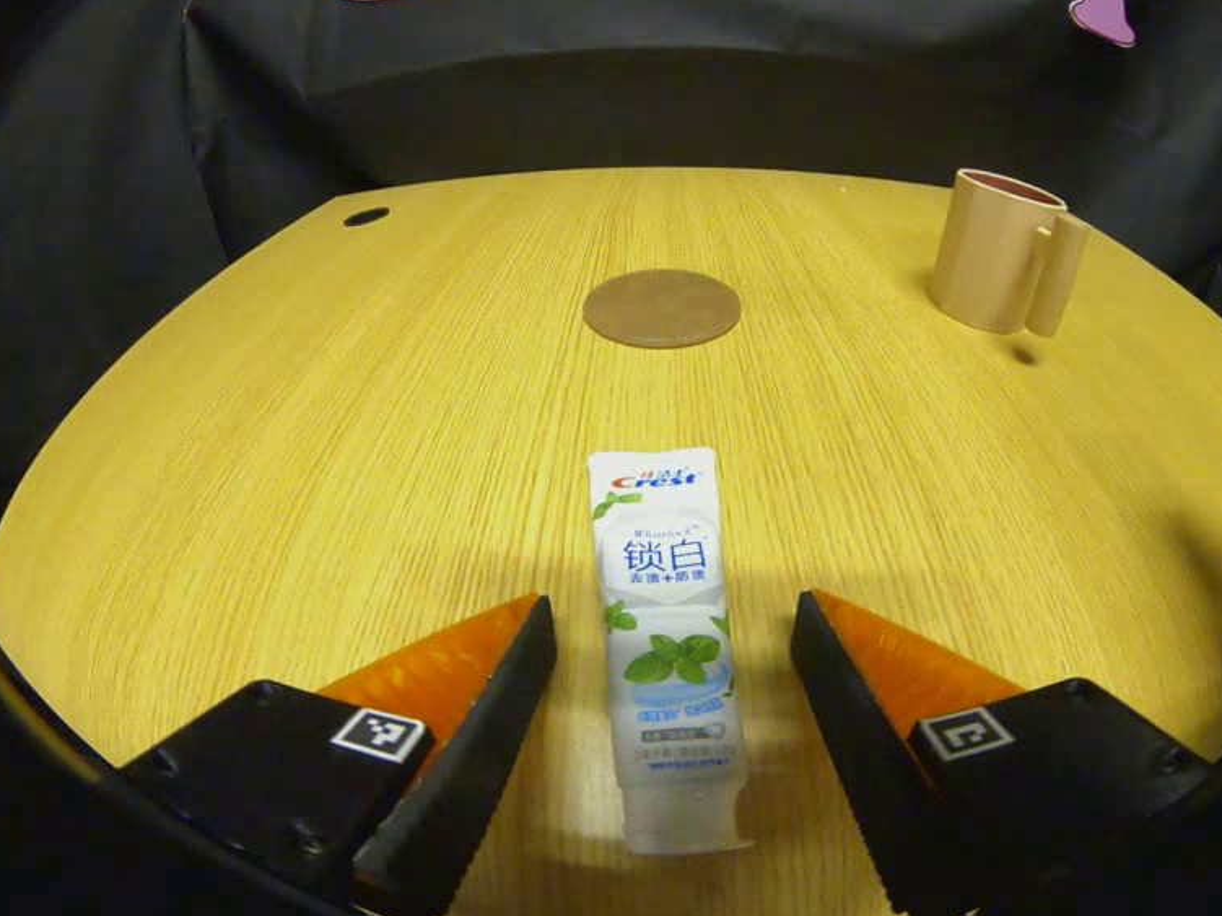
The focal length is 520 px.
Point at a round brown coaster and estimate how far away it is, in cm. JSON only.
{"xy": [661, 308], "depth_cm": 28.5}
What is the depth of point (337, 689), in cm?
7.9
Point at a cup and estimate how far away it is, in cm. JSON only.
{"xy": [993, 274], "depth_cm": 25.2}
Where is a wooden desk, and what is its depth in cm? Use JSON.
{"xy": [296, 420], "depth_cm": 20.7}
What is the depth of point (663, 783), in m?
0.100
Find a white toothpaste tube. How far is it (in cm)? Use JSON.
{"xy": [671, 632], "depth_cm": 13.5}
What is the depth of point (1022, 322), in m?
0.270
